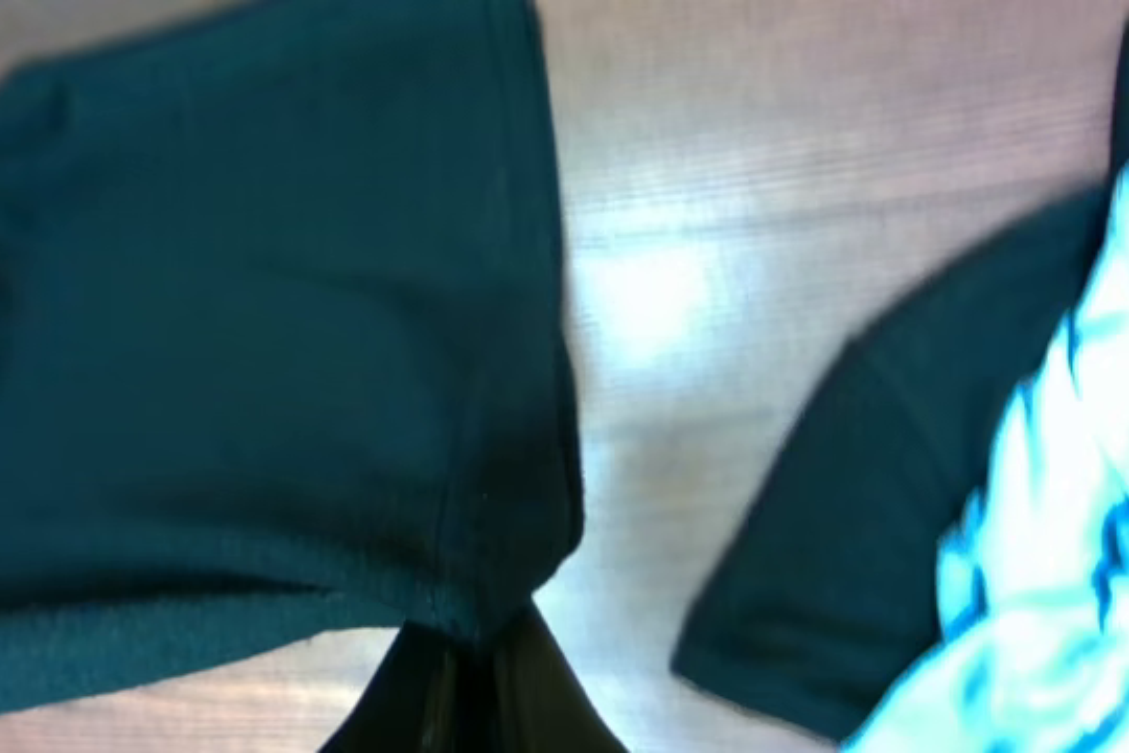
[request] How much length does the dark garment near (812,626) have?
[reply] 0.246 metres
